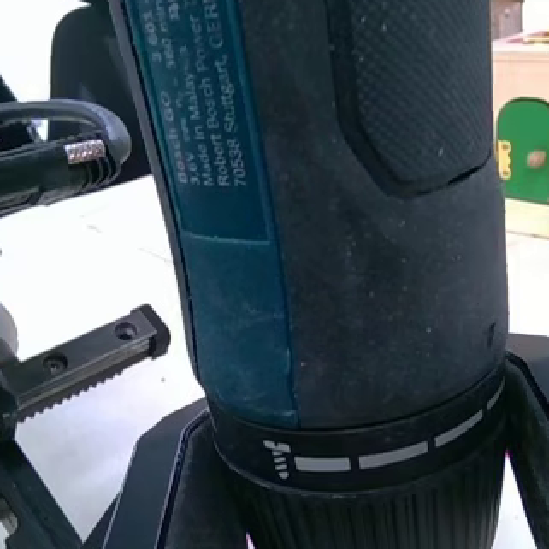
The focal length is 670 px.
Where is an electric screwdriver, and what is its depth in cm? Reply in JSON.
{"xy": [313, 79], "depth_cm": 5.7}
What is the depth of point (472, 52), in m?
0.063
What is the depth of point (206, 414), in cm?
8.5
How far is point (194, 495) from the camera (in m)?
0.073
